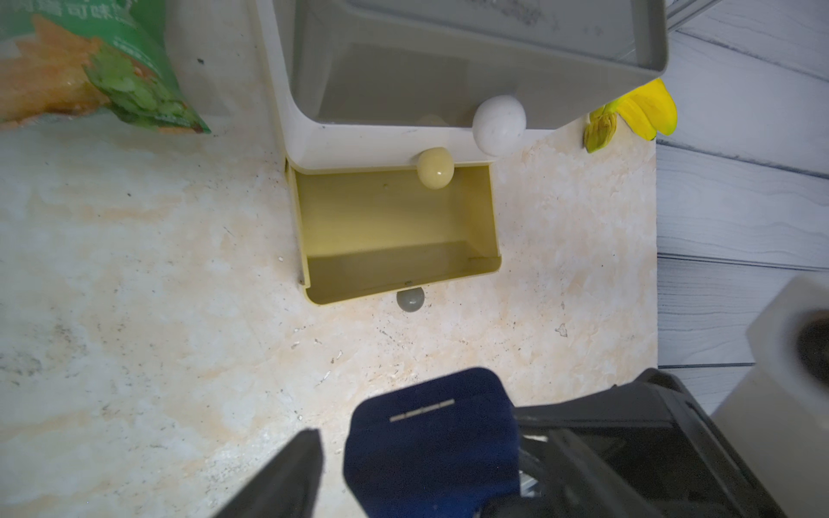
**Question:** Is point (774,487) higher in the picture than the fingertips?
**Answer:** No

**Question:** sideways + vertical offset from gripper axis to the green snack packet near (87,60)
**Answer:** 7.7 in to the left / 4.6 in up

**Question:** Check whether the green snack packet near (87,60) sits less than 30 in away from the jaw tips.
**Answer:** Yes

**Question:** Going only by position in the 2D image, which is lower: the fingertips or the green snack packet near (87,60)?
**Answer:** The fingertips

